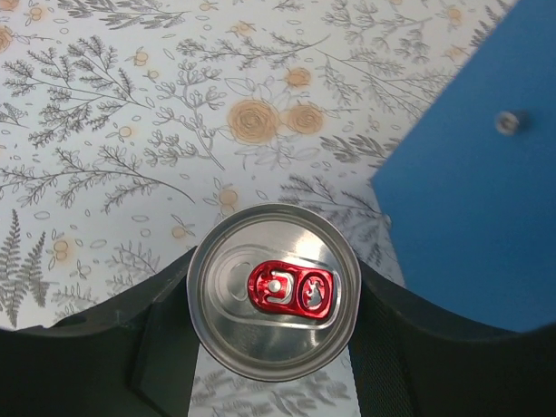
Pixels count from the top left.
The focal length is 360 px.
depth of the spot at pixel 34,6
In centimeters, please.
29.6 centimeters.

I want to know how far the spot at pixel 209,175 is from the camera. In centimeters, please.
That's 26.0 centimeters.

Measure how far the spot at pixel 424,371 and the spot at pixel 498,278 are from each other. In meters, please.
About 0.121 meters apart.

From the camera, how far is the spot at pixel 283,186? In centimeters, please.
Its depth is about 26.2 centimeters.

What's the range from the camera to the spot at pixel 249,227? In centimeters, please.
Roughly 11.1 centimeters from the viewpoint.

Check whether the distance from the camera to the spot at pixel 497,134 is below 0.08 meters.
No.

